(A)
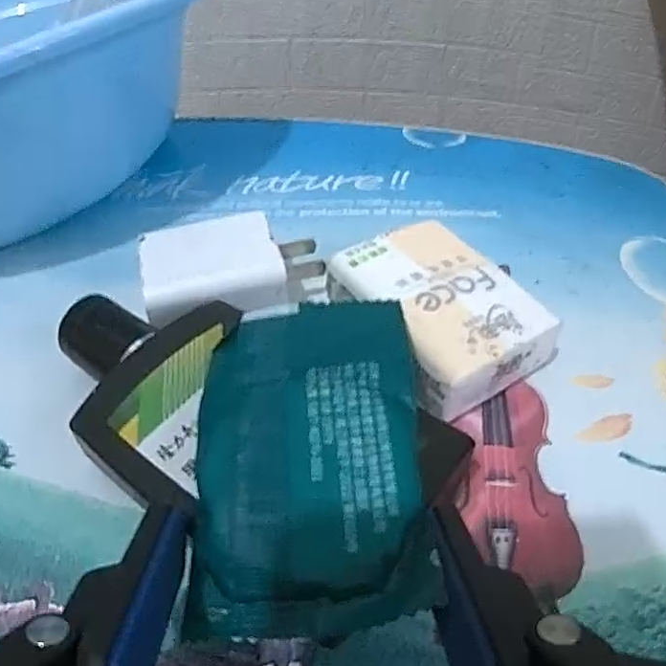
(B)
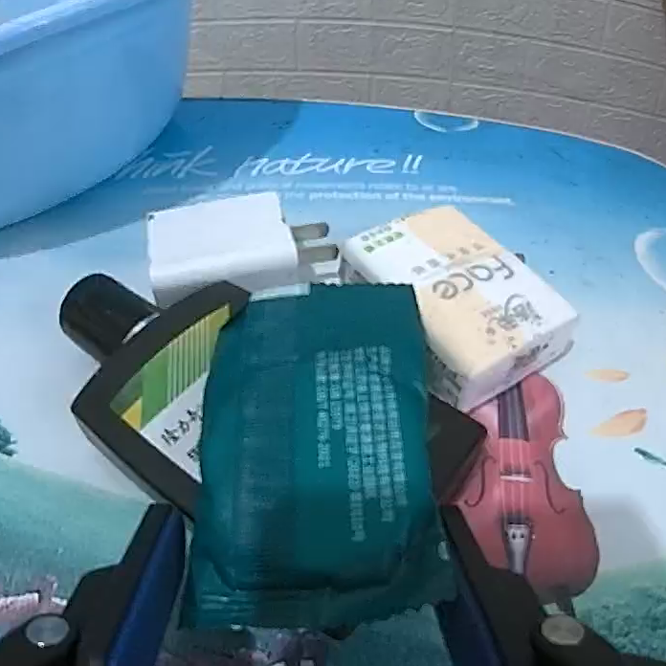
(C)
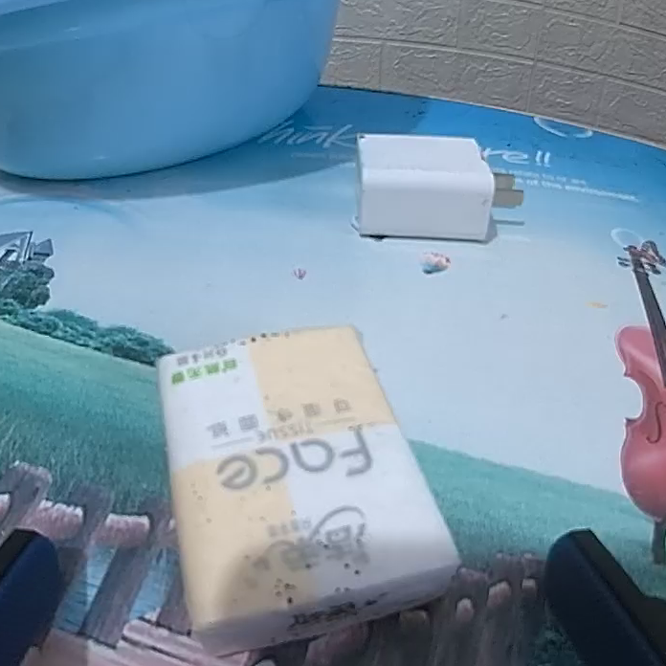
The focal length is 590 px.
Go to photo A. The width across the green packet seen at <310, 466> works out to 1.8 inches.
